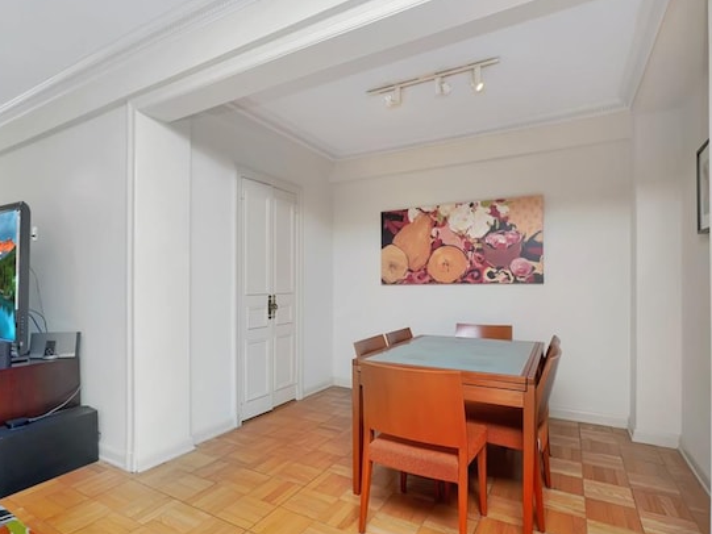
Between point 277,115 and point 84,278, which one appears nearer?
point 84,278

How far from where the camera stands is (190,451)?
2.77m

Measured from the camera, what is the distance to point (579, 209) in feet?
11.6

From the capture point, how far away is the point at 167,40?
7.52 feet

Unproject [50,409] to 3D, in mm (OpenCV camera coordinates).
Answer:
(-2064, 963, 2575)

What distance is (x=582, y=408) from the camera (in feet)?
11.4

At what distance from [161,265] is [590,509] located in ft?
9.55

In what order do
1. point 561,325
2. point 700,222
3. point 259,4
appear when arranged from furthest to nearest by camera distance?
point 561,325
point 700,222
point 259,4

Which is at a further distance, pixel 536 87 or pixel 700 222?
pixel 536 87

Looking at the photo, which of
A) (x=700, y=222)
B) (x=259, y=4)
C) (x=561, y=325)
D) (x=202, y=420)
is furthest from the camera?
(x=561, y=325)

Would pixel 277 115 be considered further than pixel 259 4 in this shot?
Yes

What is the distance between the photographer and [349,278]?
15.1 feet

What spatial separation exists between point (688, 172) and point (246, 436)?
12.2 ft

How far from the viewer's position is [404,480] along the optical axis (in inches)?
89.6

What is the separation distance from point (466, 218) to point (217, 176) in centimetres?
235

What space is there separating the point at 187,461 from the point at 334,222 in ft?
9.59

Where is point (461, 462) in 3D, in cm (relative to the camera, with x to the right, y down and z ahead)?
(45, 84, 171)

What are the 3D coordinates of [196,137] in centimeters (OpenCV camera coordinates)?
(-123, -100, 301)

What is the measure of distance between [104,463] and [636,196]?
4.23 meters

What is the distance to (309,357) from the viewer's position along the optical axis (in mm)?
4265

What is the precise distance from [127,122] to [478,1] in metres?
2.21

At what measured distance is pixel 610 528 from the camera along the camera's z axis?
1967mm

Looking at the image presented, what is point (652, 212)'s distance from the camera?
2975 mm
